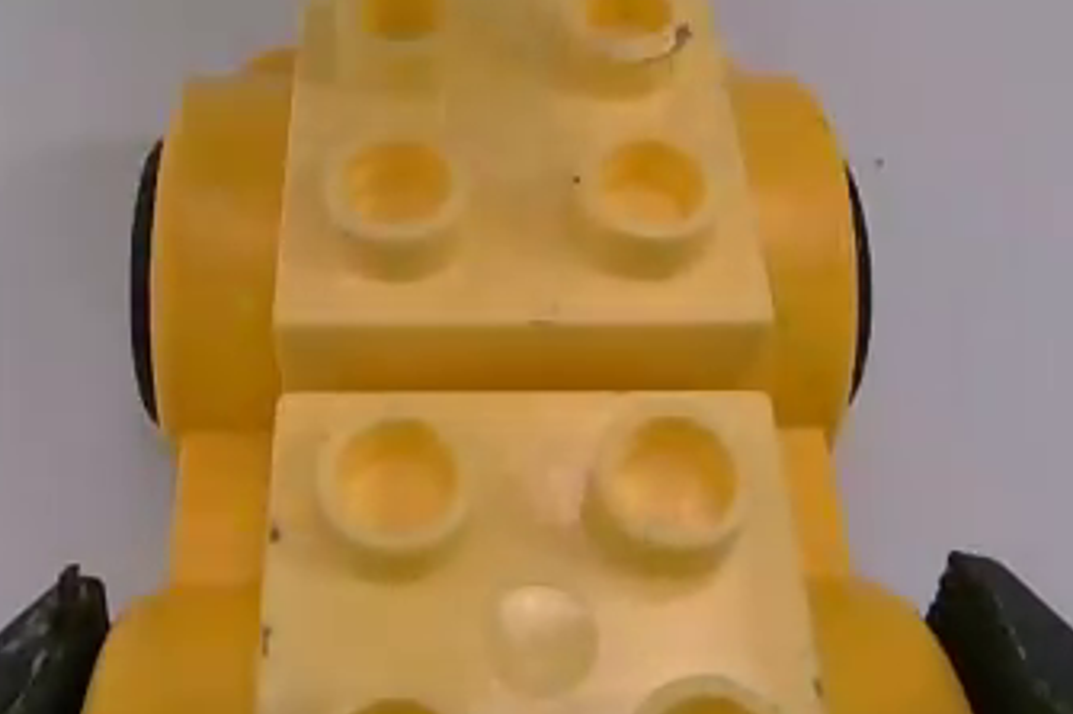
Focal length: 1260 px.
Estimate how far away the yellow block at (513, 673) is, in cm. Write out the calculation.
Actual size ≈ 3.2 cm
Endpoints: (257, 673), (815, 673)
Apparent size = 815 − 257 = 558 px
Distance = focal length × actual size / apparent size = 1260 × 3.2 / 558 = 7.2 cm
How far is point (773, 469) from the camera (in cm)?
7.9
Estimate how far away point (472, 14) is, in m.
0.097
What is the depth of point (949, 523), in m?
0.118
